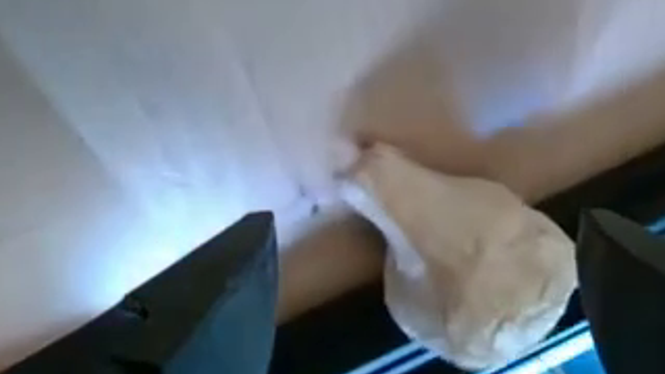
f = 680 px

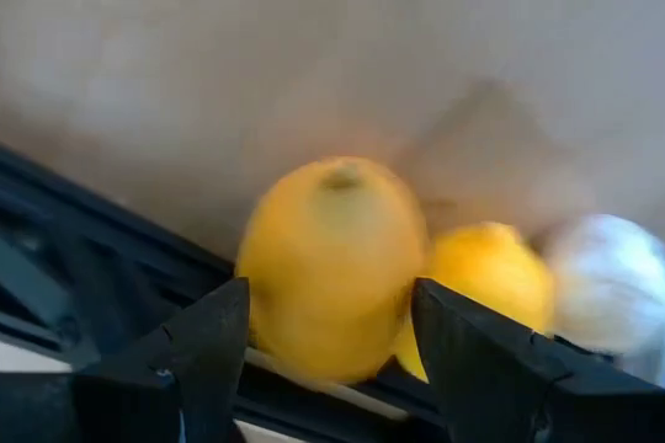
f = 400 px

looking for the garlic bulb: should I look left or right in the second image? Right.
